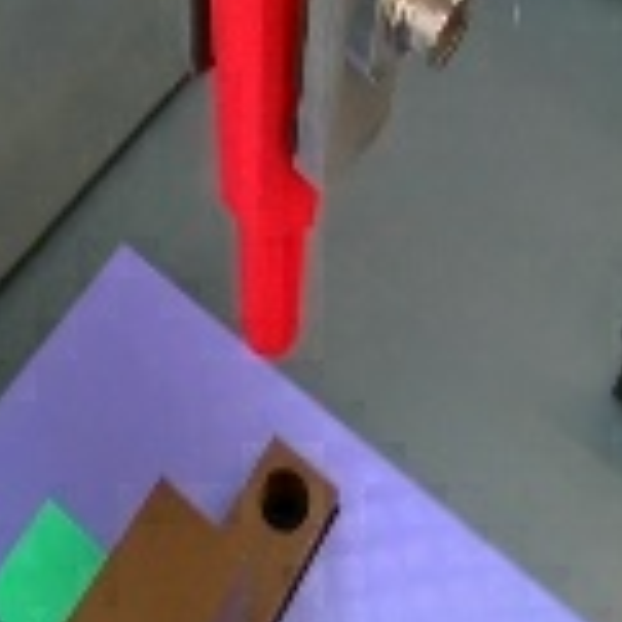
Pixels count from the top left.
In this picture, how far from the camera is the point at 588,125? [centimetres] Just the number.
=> 49.5
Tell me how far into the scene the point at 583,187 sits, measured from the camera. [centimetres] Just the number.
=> 47.1
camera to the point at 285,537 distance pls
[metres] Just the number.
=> 0.298
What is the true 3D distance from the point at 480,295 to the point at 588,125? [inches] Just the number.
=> 4.9
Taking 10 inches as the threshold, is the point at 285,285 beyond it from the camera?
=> no
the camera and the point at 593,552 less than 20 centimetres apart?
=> no
